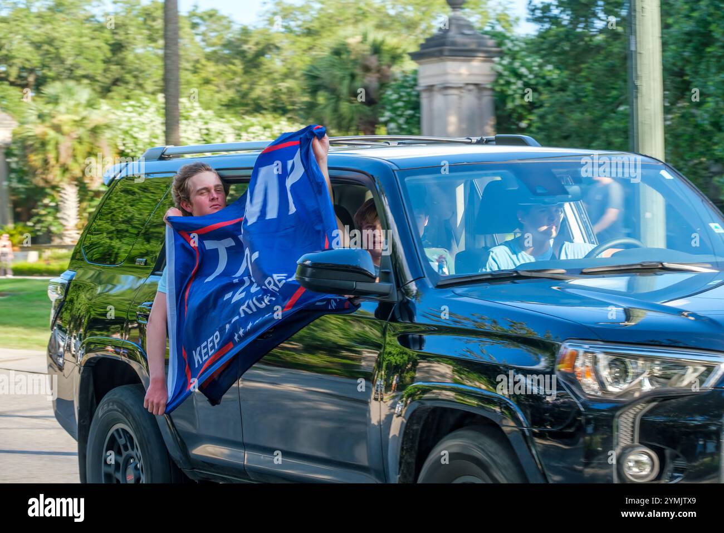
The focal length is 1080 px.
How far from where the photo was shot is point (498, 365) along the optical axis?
3.67 metres

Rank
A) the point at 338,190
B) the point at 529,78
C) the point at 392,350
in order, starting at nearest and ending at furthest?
the point at 392,350 < the point at 338,190 < the point at 529,78

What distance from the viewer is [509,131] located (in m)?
18.0

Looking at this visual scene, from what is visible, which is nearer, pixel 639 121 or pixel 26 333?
pixel 639 121

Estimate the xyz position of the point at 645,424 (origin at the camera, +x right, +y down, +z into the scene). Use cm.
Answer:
(89, 49, 338)

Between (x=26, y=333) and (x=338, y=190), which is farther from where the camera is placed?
(x=26, y=333)

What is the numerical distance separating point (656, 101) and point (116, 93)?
38423 millimetres

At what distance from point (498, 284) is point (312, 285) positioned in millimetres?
705

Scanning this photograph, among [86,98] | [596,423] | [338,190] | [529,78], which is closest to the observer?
[596,423]

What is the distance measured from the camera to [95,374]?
20.0 feet

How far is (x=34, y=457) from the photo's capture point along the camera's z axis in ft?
25.7

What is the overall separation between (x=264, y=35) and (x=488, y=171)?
46.0 metres

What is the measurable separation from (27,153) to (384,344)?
26.3 meters

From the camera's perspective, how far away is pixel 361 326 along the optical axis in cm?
428

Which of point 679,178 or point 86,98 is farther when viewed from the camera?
point 86,98

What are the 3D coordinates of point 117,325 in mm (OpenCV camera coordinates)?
(-1305, 313, 5762)

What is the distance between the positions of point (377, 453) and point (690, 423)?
1272mm

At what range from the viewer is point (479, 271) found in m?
4.23

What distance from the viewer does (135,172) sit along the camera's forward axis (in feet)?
20.4

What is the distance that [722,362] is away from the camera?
133 inches

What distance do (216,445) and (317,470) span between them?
2.53ft

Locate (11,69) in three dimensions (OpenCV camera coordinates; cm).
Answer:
(-1366, -767, 4212)

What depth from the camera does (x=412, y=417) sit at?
400 cm
